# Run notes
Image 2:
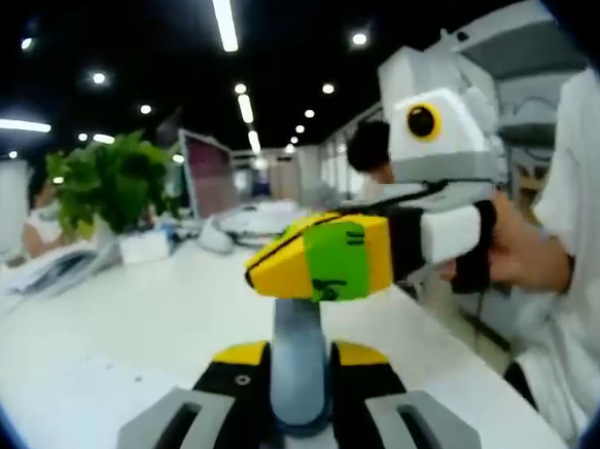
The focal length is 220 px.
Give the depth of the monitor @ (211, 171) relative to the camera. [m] Estimated at 0.58 metres.
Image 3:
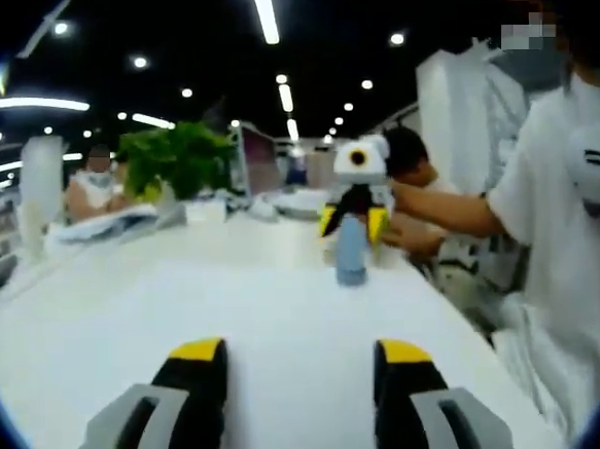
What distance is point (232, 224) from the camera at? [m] Point (232, 224) sits about 0.47 metres away.
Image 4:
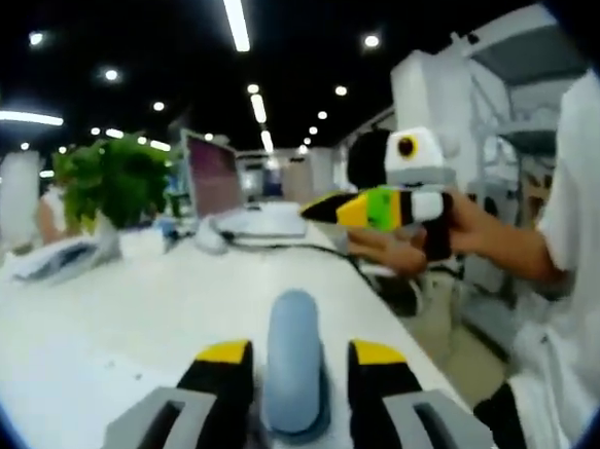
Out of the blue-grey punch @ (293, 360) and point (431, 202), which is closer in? The blue-grey punch @ (293, 360), I think.
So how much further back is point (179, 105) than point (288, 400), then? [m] Something like 3.35 metres.
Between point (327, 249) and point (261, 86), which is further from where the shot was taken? Point (261, 86) is further away.
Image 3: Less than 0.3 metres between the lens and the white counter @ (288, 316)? yes
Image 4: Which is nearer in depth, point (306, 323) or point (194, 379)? I'd say point (194, 379).
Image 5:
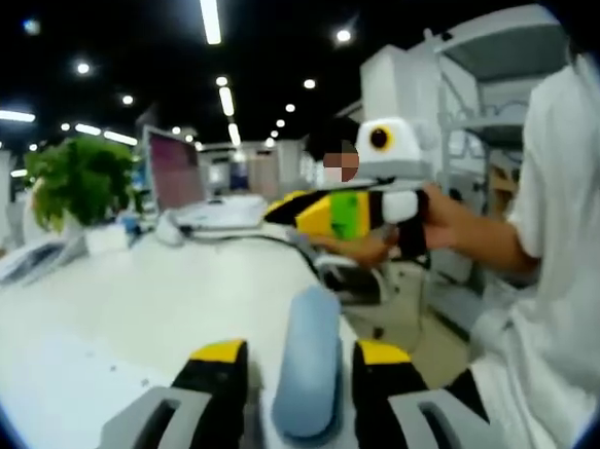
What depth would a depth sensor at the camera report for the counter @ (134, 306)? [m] That's 0.16 metres.
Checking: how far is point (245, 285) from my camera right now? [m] Roughly 0.22 metres from the viewpoint.
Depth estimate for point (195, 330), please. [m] Depth: 0.14 metres.
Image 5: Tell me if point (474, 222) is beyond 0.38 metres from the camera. no
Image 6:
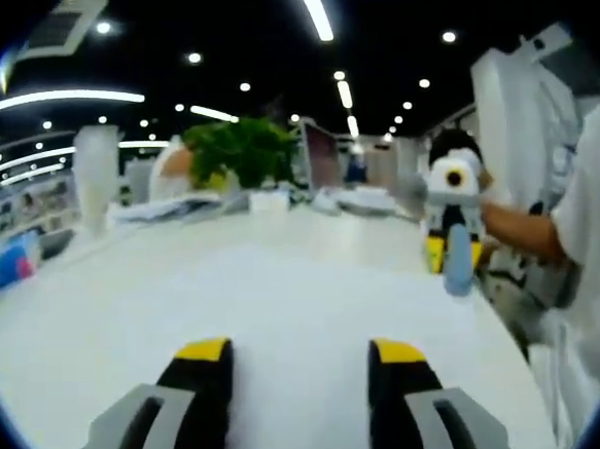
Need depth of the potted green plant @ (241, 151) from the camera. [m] The depth is 0.49 metres.
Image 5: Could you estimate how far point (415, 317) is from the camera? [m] I'd say 1.38 metres.
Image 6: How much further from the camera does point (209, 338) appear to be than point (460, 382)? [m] Close to 0.05 metres.
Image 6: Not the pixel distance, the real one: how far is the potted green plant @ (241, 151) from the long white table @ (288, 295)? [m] Approximately 0.41 metres.
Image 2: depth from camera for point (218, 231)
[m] That's 0.38 metres.
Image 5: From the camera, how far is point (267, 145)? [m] Estimated at 6.21 metres.
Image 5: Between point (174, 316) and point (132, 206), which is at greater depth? That would be point (132, 206).
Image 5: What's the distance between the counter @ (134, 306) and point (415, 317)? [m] Looks like 1.71 metres.
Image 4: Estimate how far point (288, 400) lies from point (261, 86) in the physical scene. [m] It comes to 4.28 metres.
